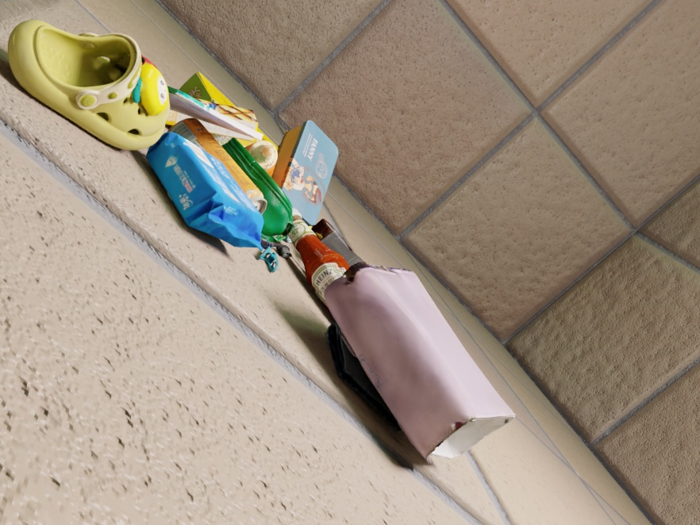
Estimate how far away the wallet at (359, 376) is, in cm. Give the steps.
Edge pixels: (331, 324), (397, 429)
Real size: about 13.7 cm
Size in pixels = sqrt((397 - 331)^2 + (429 - 324)^2) = 124 px
Focal length: about 730 px
Distance from the camera = focal length * real size / size in pixels = 730 * 13.7 / 124 = 80.7 cm
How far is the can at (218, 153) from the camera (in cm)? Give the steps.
Edge pixels: (177, 123), (267, 205)
Real size: about 14.6 cm
Size in pixels = sqrt((267 - 177)^2 + (205 - 123)^2) = 122 px
Distance from the camera = focal length * real size / size in pixels = 730 * 14.6 / 122 = 87.4 cm
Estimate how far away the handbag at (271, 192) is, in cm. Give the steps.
Edge pixels: (234, 138), (280, 240)
Real size: about 14.7 cm
Size in pixels = sqrt((280 - 234)^2 + (240 - 138)^2) = 112 px
Distance from the camera = focal length * real size / size in pixels = 730 * 14.7 / 112 = 95.8 cm
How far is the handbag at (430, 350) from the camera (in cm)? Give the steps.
Edge pixels: (354, 273), (476, 444)
Real size: about 21.7 cm
Size in pixels = sqrt((476 - 354)^2 + (444 - 273)^2) = 210 px
Distance from the camera = focal length * real size / size in pixels = 730 * 21.7 / 210 = 75.4 cm
